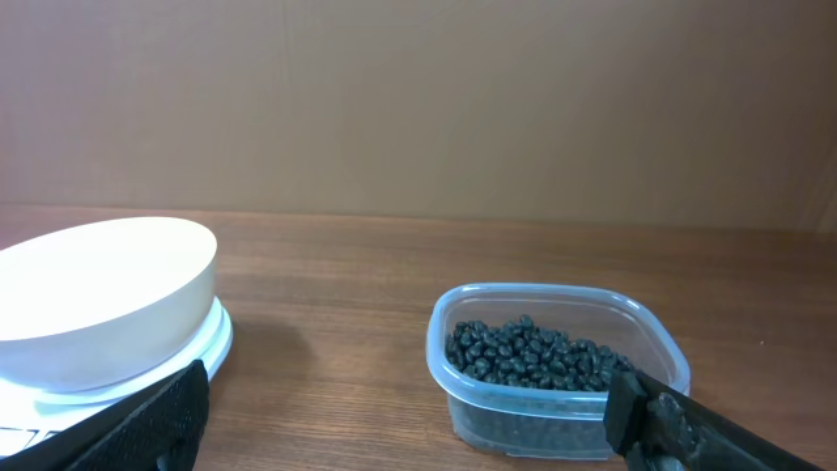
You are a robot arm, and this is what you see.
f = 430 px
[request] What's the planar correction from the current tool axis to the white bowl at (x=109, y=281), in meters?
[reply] 0.266 m left and 0.117 m down.
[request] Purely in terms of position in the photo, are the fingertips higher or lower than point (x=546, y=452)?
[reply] Higher.
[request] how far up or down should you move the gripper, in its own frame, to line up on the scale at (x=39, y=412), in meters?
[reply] 0.155 m down.
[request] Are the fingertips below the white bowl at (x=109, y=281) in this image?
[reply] Yes.
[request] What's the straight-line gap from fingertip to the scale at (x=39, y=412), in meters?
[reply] 0.324 m.
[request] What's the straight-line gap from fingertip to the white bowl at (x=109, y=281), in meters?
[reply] 0.378 m.
